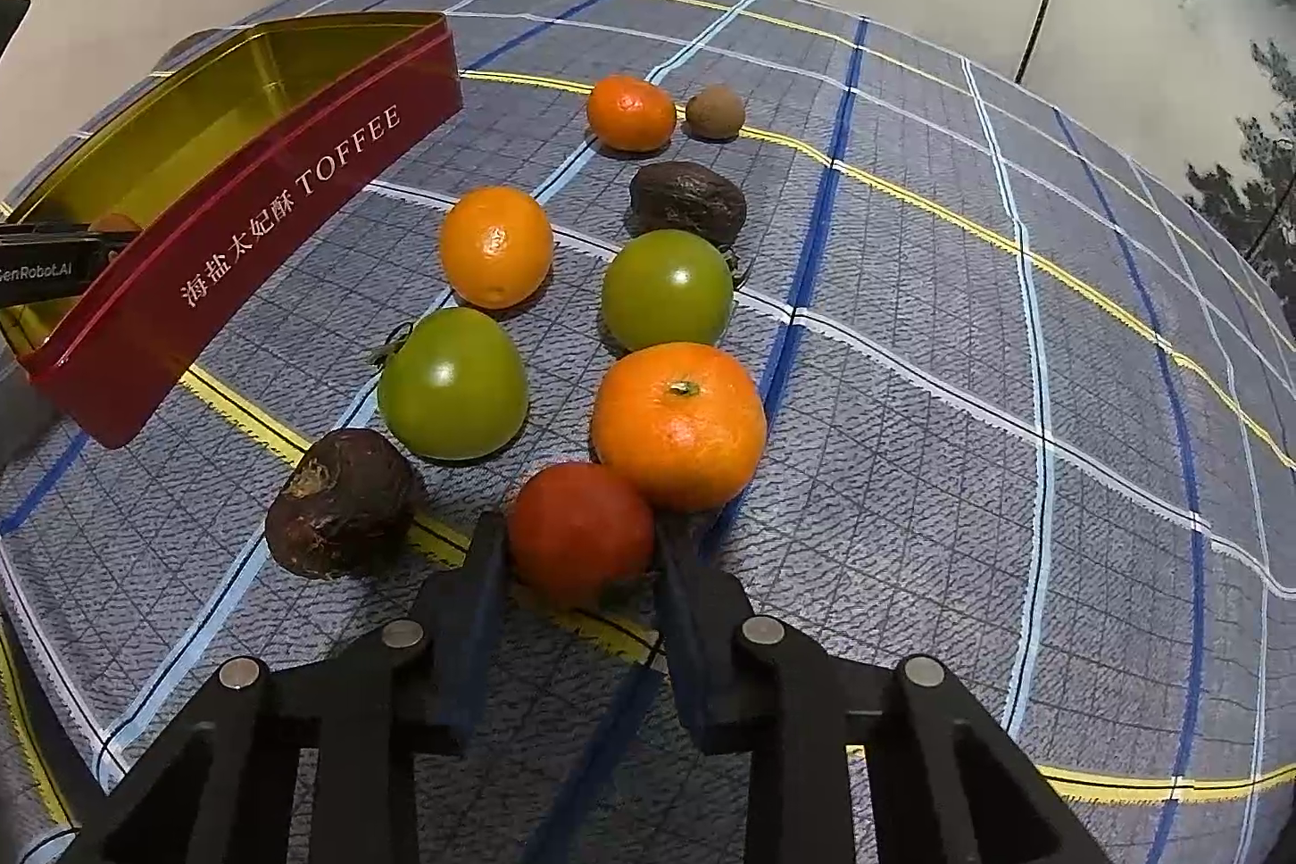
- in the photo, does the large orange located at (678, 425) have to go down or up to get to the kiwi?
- up
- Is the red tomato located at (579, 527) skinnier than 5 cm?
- yep
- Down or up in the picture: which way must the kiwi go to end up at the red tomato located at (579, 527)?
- down
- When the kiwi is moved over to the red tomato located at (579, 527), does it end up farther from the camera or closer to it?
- closer
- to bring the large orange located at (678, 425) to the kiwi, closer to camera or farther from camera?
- farther
